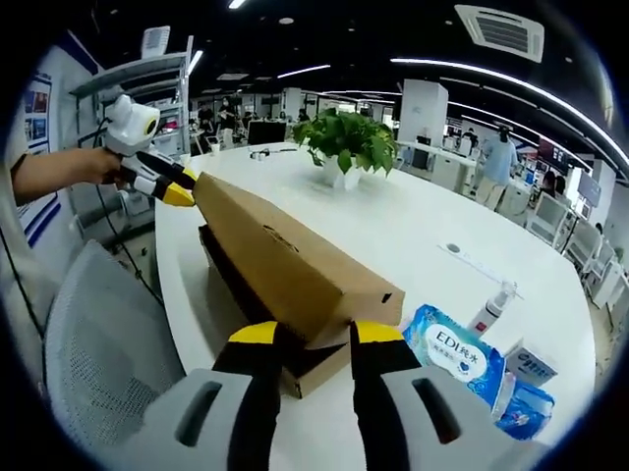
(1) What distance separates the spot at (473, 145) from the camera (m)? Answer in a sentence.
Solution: It's about 3.80 m away.
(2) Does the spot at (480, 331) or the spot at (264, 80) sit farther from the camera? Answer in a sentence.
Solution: The spot at (264, 80) is the more distant one.
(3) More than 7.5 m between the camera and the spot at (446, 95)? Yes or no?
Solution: No.
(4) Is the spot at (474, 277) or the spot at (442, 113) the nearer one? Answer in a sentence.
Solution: That's the spot at (474, 277).
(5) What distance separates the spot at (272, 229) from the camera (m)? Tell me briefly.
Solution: 0.15 m or so.
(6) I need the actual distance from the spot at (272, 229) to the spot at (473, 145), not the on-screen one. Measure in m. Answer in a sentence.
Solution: It comes to 5.87 m.
